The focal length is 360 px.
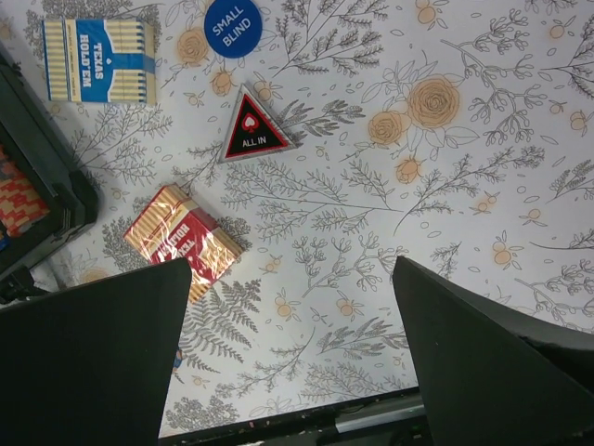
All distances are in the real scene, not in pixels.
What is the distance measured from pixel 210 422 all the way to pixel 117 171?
0.892 feet

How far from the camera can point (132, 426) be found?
0.10 m

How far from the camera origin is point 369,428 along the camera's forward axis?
0.35 m

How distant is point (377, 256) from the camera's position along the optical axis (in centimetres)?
31.8

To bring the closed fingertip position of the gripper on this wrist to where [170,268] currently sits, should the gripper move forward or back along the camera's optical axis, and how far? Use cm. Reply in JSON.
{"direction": "back", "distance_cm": 2.3}

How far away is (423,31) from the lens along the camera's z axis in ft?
0.91

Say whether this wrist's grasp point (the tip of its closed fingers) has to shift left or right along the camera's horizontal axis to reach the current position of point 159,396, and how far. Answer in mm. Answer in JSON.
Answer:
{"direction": "left", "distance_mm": 41}

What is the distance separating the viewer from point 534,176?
0.936 feet

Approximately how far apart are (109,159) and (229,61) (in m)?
0.14

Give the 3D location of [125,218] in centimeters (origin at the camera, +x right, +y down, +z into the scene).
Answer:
(-16.3, -0.5, 34.8)

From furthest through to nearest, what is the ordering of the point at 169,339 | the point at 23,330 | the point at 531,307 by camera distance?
the point at 531,307
the point at 169,339
the point at 23,330

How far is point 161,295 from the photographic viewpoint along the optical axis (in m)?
0.12

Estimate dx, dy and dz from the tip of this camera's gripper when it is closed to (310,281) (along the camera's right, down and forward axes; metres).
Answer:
(0.016, 0.034, 0.182)

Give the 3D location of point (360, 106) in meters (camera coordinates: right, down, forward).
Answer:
(0.053, -0.096, 0.296)

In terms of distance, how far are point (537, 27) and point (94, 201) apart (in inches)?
15.22

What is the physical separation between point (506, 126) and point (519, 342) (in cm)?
26.7

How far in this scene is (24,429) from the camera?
6.2 cm

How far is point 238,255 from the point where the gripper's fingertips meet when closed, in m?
0.18

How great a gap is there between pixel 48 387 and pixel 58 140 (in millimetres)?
333

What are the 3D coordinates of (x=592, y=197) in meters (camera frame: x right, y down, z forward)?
(0.233, -0.021, 0.282)

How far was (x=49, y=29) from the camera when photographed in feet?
0.99

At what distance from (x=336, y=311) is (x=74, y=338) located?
11.03 inches

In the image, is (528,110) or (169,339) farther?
(528,110)

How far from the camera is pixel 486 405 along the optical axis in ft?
0.26

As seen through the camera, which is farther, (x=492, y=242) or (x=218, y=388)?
(x=218, y=388)

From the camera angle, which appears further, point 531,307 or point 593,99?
point 531,307

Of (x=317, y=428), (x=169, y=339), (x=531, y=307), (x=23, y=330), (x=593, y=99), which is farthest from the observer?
(x=317, y=428)
